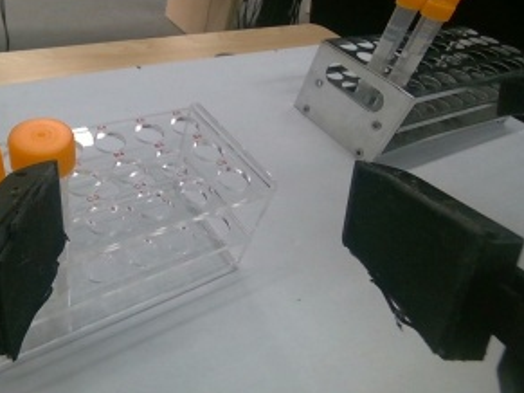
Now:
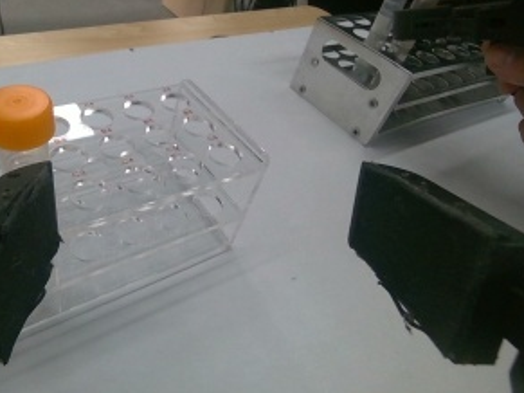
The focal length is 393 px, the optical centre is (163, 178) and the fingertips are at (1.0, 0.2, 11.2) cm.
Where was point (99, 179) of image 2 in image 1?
[113, 203]
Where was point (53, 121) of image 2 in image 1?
[74, 154]
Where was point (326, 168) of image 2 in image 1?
[330, 189]
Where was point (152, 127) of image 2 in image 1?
[162, 151]
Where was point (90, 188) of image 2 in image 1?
[103, 212]
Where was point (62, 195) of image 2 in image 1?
[74, 216]
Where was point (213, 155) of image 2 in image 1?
[222, 180]
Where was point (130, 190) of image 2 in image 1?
[142, 214]
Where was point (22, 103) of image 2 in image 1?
[46, 137]
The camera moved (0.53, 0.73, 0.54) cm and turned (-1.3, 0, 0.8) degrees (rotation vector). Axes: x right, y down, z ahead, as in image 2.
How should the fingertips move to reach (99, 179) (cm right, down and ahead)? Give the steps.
Same point in image 1: (113, 203)
Lens distortion: small
Corrected for the turn = (113, 203) rotated by (1.3, 0, -0.8) degrees = (113, 195)
Shift in y = 195 - 179 = 16 px
Pixels from centre = 195 - 178 = 17 px
Depth = (focal length * move down - pixels from centre * move ahead) / shift = (393 * 0.73 - 17 * 0.54) / 16 = (286.89 - 9.18) / 16 = 277.71 / 16 = 17.4 cm
Right of the camera = (x - centre x) * depth / focal length = (99 - 163) * 17.4 / 393 = -2.8 cm
Down from the camera = (y - centre y) * depth / focal length = (179 - 178) * 17.4 / 393 = 0.0 cm
From the fingertips = (right, down, depth) - fingertips = (-2.8, 0.0, 17.4) - (1.0, 0.2, 11.2) = (-3.8, -0.2, 6.2) cm
Would closing now pinch that exact spot? no
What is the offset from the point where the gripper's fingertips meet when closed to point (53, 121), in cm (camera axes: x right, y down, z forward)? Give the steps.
Same point in image 1: (74, 154)
Lens distortion: small
Corrected for the turn = (74, 154) rotated by (1.3, 0, -0.8) degrees = (73, 146)
Shift in y = 146 - 121 = 25 px
Pixels from centre = 146 - 178 = -32 px
Depth = (focal length * move down - pixels from centre * move ahead) / shift = (393 * 0.73 - (-32) * 0.54) / 25 = (286.89 - (-17.28)) / 25 = 304.17 / 25 = 12.2 cm
Right of the camera = (x - centre x) * depth / focal length = (53 - 163) * 12.2 / 393 = -3.4 cm
Down from the camera = (y - centre y) * depth / focal length = (121 - 178) * 12.2 / 393 = -1.8 cm
From the fingertips = (right, down, depth) - fingertips = (-3.4, -1.8, 12.2) - (1.0, 0.2, 11.2) = (-4.4, -2.0, 1.0) cm
Would closing now pinch that exact spot? no
